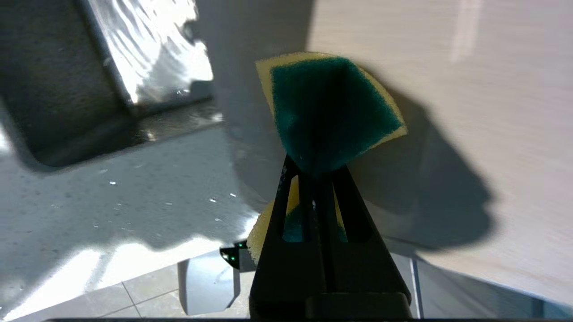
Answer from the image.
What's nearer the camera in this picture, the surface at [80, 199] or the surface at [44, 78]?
The surface at [80, 199].

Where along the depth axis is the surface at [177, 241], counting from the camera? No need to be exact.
Roughly 10 in.

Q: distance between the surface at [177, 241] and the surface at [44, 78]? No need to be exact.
Roughly 8 in.

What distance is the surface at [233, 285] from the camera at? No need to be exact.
Roughly 39 in.

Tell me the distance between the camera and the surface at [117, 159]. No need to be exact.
Roughly 9 in.

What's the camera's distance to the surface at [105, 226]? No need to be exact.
Roughly 9 in.

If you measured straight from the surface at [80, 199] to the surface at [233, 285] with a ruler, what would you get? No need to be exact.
Roughly 34 in.

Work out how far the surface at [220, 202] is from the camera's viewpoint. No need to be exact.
Roughly 10 in.

